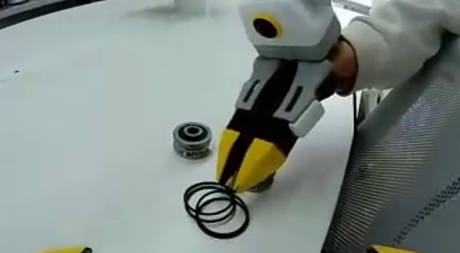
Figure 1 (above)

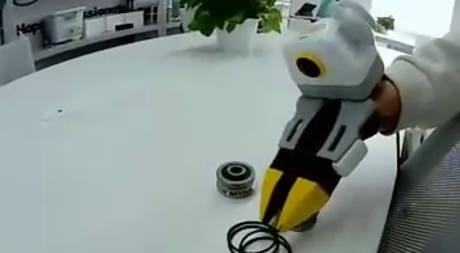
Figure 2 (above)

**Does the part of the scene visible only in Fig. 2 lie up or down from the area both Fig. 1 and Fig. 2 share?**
up

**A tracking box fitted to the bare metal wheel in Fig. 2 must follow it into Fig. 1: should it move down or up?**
up

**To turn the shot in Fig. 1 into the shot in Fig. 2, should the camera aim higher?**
yes

